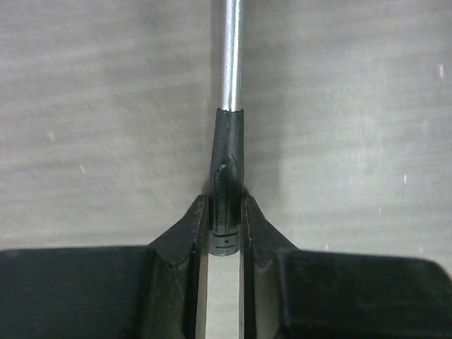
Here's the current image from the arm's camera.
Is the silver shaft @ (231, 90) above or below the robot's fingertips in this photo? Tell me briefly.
The silver shaft @ (231, 90) appears above the robot's fingertips in the photo.
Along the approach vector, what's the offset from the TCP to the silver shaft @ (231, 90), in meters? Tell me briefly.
Roughly 0.020 m.
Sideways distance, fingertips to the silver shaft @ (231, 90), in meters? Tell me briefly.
It's 0.004 m right.
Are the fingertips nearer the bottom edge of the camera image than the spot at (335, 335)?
No.
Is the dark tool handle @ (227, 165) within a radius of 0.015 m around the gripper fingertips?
no
